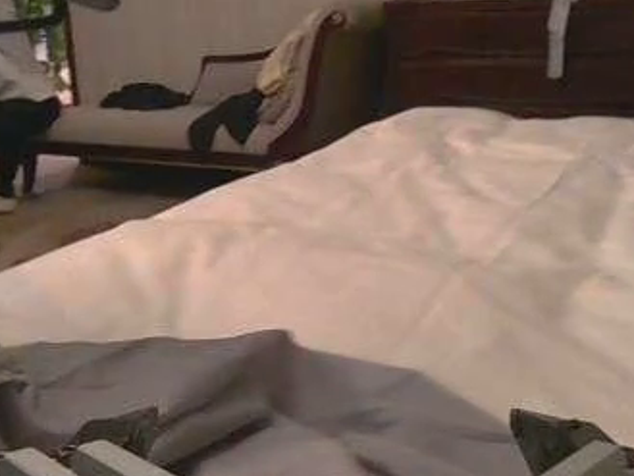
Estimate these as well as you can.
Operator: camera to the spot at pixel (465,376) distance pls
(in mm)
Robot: 473 millimetres
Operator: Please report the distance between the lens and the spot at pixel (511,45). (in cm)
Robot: 288.6 centimetres
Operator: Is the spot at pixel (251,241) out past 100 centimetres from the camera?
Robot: No
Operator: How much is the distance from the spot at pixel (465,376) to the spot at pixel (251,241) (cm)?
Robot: 30.4 centimetres
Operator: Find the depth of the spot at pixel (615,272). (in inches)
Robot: 25.2 inches
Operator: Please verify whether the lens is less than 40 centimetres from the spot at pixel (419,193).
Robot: No
